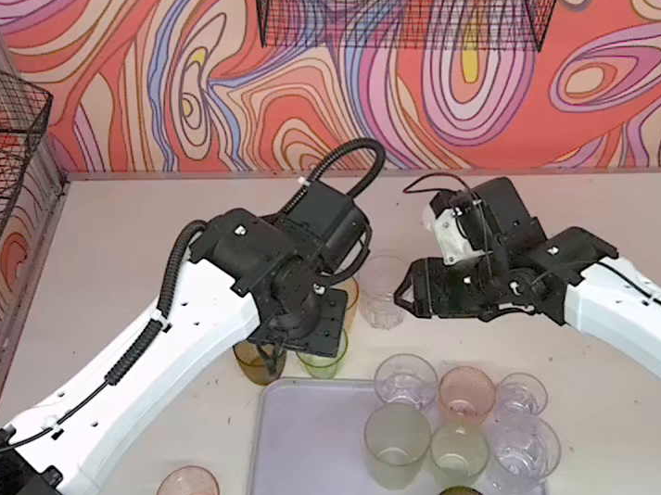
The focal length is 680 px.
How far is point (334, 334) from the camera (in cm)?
67.9
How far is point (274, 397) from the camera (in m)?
0.95
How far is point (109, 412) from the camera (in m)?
0.45
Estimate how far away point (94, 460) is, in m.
0.44
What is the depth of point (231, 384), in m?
0.96
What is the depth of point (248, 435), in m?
0.92
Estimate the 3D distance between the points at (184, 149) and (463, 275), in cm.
67.6
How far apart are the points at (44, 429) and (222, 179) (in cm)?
86.3
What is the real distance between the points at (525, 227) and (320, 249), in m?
0.22
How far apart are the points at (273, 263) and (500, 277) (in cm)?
25.1
